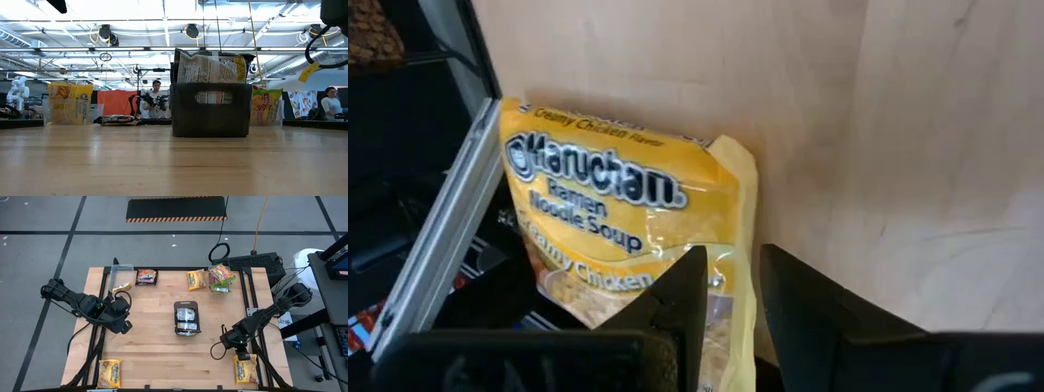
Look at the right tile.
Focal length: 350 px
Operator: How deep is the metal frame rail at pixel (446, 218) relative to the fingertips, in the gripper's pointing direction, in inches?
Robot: 3.3
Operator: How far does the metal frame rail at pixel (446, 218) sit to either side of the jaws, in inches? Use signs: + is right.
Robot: -6.0
